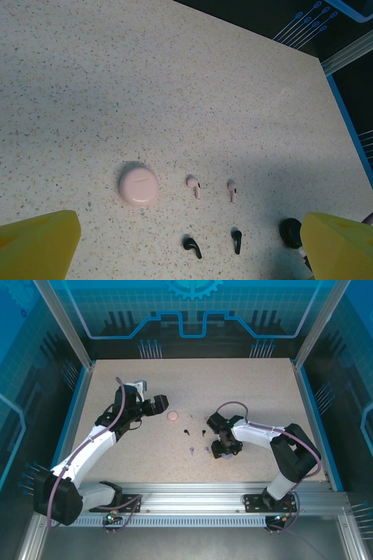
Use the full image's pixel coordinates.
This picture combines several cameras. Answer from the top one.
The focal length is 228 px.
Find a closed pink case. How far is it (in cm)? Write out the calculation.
Position in the image: (139, 184)
Edge pixels: (124, 172), (153, 201)
Span in pixels = √((153 − 124)² + (201 − 172)²) = 41 px
Actual span ≈ 5.0 cm
Depth = focal length × actual span / span in pixels = 228 × 5.0 / 41 = 27.8 cm
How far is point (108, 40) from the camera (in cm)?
35.8
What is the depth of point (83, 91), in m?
0.307
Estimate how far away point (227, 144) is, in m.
0.403
